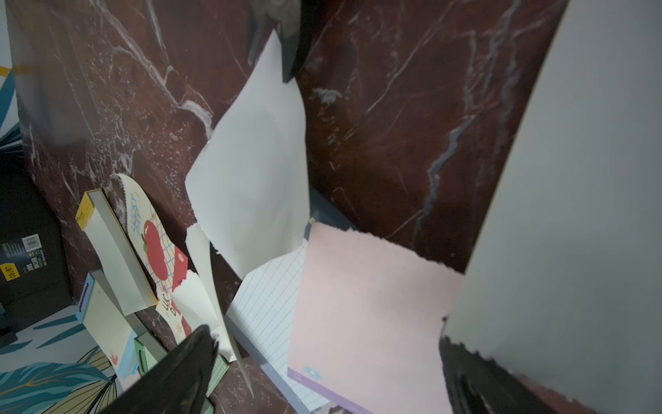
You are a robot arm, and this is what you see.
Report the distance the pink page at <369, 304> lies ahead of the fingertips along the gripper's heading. ~19 millimetres
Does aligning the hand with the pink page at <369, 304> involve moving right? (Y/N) Y
